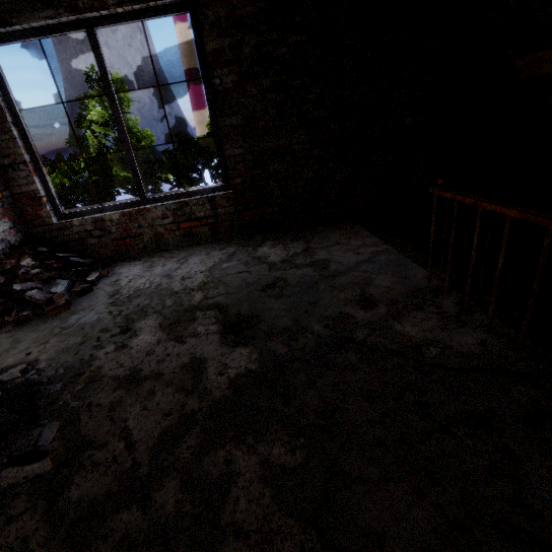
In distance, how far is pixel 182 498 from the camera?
56.0 inches

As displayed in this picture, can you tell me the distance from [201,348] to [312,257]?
1912 mm

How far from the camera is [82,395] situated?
7.05ft

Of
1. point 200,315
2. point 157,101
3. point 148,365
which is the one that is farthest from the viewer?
point 157,101

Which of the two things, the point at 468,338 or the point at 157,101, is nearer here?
the point at 468,338

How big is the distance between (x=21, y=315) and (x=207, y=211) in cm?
265

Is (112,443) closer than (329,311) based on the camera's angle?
Yes

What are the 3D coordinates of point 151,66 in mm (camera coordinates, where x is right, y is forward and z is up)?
(-28461, 75490, 47552)

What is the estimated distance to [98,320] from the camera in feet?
10.4

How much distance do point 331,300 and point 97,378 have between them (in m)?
1.98

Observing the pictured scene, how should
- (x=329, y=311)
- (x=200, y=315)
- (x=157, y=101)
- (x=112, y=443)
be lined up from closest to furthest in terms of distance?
(x=112, y=443), (x=329, y=311), (x=200, y=315), (x=157, y=101)

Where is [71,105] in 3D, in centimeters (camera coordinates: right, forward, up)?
(-4599, 7281, 3821)

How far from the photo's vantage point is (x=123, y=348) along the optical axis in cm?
263

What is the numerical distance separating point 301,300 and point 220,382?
116 cm

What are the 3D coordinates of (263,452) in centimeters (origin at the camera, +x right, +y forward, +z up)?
(-6, 160, -90)

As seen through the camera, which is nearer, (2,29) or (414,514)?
(414,514)

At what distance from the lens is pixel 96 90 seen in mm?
18989

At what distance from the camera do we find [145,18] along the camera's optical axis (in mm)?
3967

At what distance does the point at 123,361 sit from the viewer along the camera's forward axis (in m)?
2.46

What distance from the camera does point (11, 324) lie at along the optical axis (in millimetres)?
3272

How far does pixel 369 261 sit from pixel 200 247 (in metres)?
2.55

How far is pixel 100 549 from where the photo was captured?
126cm

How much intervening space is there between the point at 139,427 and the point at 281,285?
1894mm
